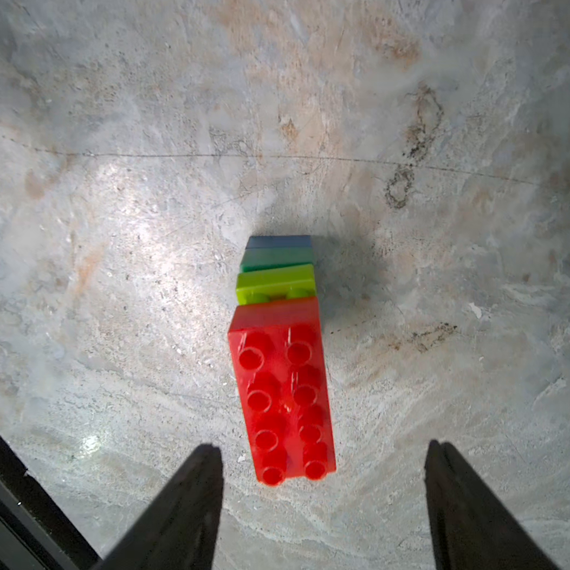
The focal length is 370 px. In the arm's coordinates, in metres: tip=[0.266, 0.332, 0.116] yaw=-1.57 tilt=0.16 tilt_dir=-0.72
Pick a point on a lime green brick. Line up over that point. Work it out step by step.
Lime green brick: pixel (287, 283)
Where the gripper would land: (305, 374)
Gap right in the picture ≈ -0.004 m
Gap up in the picture ≈ 0.021 m
Picture right, in the arm's axes = (cos(yaw), sin(yaw)) = (cos(-1.57), sin(-1.57)) = (0.001, -1.000)
Picture up, in the arm's axes = (-sin(yaw), cos(yaw)) = (1.000, 0.001)
Move = gap right × picture right + gap up × picture up = -0.004 × (0.001, -1.000) + 0.021 × (1.000, 0.001) = (0.021, 0.004) m
Target = tip + move = (0.266, 0.332) + (0.021, 0.004) = (0.287, 0.336) m
Distance to move = √(0.021² + 0.004²) = 0.021 m
Already lined up (within 0.02 m)? 0.021 ≥ 0.02, so no
